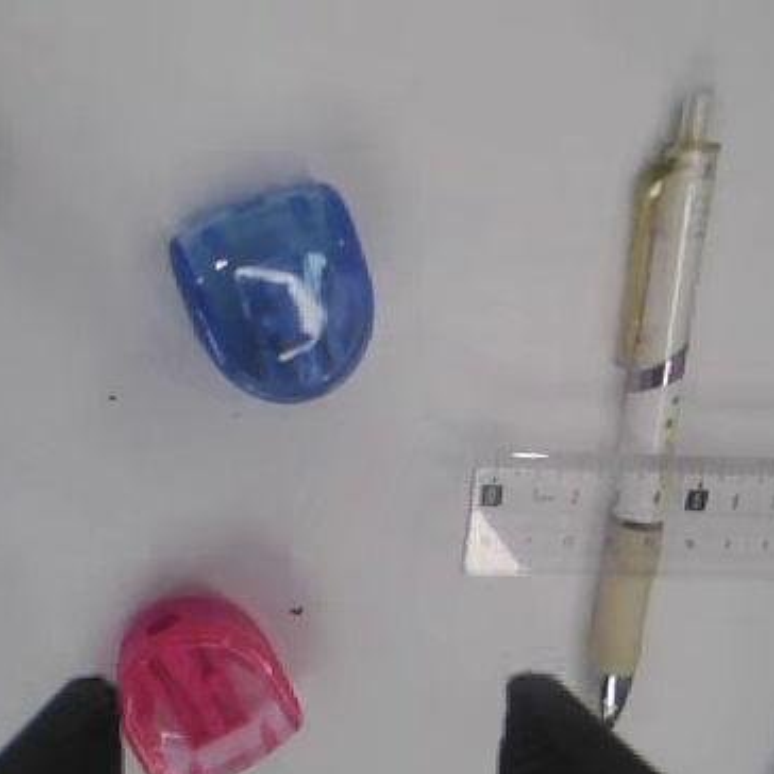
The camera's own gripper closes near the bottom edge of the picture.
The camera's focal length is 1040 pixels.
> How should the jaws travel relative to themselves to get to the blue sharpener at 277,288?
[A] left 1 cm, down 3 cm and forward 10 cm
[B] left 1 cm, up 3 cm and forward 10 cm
B
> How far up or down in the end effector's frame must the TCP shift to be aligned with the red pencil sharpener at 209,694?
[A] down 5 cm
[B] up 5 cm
A
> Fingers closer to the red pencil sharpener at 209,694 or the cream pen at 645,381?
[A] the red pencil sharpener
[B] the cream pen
A
